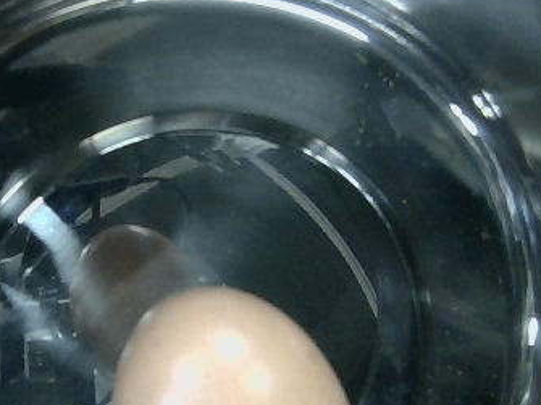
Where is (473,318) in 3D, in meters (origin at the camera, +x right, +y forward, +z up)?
(0.057, 0.220, -0.033)

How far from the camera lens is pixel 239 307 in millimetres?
151

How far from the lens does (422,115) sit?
8.12 inches

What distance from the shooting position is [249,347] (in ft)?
0.463

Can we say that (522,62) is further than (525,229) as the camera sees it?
No

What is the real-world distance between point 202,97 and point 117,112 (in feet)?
0.080

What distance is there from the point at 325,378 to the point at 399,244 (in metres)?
0.084

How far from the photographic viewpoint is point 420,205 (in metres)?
0.219

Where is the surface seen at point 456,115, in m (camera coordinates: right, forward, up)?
(0.048, 0.202, 0.022)

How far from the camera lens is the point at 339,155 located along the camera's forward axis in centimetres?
21.9

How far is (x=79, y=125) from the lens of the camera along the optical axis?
0.206 meters

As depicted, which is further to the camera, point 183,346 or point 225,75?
point 225,75

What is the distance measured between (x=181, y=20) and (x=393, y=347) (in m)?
0.114

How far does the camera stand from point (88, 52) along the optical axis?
0.194m

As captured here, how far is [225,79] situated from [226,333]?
8.7cm

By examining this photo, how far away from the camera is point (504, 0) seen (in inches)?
6.81

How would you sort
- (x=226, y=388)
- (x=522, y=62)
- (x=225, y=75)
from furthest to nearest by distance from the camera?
(x=225, y=75) > (x=522, y=62) > (x=226, y=388)

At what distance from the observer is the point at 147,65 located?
0.203 m

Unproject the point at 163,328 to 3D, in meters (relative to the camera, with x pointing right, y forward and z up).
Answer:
(-0.021, 0.147, -0.025)

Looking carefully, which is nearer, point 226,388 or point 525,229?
point 226,388

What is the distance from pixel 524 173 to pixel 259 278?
78 mm

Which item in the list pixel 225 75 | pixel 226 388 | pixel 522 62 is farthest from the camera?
pixel 225 75

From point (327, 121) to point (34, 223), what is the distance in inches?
3.53
